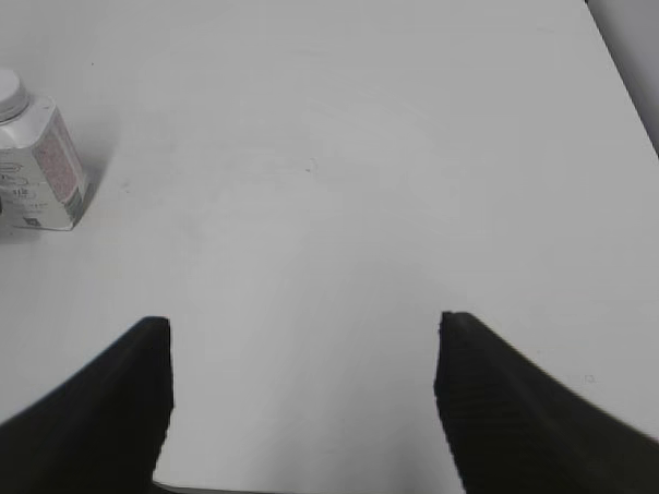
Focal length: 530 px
(1) How far is the bottle @ (26,165) from me, looking through this camera? Round it.
Solution: The depth is 15 in.
(2) Does the bottle @ (26,165) lie on the left-hand or right-hand side of the gripper?
Solution: Looks like left.
